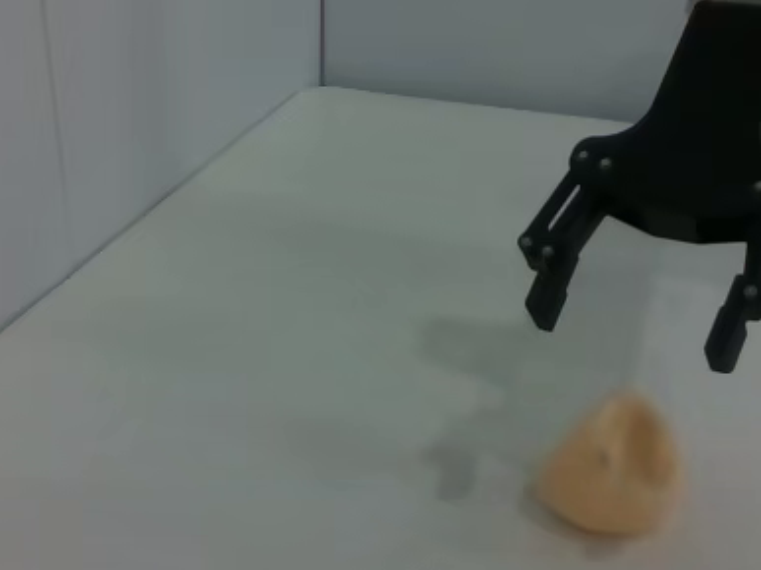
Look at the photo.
Operator: Width across the pastry, please. Answer in millimetres. Leave out the unit.
Robot: 51
Operator: Let me know the depth of the pastry. Answer in millimetres. Leave out the unit.
Robot: 479
